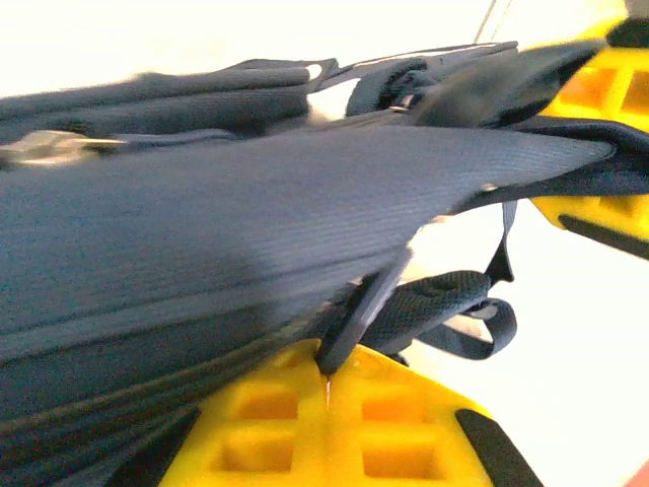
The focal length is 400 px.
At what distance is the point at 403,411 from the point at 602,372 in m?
0.31

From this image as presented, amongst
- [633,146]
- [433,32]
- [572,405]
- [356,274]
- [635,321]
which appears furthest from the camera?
[433,32]

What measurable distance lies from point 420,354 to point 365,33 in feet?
1.36

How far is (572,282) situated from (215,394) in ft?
1.30

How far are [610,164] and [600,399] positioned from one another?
26.3 cm

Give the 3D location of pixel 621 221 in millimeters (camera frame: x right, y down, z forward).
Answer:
(75, -5, 98)

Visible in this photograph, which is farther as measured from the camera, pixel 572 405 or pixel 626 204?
pixel 572 405

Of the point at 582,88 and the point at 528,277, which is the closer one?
the point at 582,88

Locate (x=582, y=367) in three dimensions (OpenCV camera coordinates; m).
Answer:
(0.195, 0.095, 0.296)

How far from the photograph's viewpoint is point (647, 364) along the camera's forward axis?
1.038 ft

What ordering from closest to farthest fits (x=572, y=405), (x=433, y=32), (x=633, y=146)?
(x=633, y=146) → (x=572, y=405) → (x=433, y=32)

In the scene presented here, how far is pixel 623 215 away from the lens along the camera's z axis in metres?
0.10

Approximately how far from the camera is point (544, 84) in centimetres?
8.4

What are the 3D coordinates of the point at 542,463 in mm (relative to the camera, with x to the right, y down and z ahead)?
(129, 131, 232)

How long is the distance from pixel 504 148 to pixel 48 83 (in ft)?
1.49

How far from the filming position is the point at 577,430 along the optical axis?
25.4 cm

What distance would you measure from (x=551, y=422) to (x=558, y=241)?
8.90 inches

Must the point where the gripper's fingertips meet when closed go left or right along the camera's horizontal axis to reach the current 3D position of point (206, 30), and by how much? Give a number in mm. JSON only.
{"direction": "left", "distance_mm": 124}

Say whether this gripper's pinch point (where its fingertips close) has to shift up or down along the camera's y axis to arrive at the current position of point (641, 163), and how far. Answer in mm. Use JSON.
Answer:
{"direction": "up", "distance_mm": 47}

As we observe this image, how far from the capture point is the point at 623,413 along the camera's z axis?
27.4cm

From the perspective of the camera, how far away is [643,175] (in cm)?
8.8

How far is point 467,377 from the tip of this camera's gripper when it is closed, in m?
0.20

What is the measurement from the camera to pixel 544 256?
392mm

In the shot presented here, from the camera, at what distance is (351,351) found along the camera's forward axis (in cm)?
8.2

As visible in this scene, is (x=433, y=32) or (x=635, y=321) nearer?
(x=635, y=321)

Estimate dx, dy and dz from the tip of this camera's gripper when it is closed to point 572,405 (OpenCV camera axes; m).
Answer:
(0.169, 0.082, 0.173)

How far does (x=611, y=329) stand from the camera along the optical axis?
0.34 m
